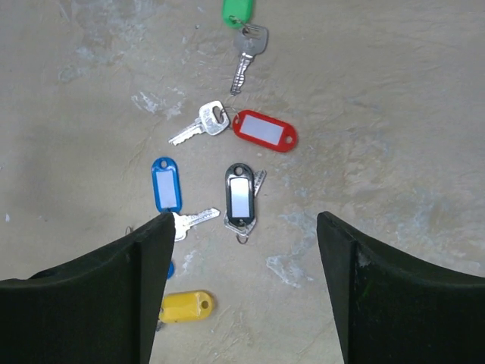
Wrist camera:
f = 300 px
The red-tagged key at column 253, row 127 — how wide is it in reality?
The physical width of the red-tagged key at column 253, row 127 comes out to 2.2 centimetres.
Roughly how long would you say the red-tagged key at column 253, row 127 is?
The object referred to as the red-tagged key at column 253, row 127 is roughly 4.9 centimetres long.
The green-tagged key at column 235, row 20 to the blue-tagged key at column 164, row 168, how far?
The segment joining the green-tagged key at column 235, row 20 and the blue-tagged key at column 164, row 168 has a length of 12.5 centimetres.
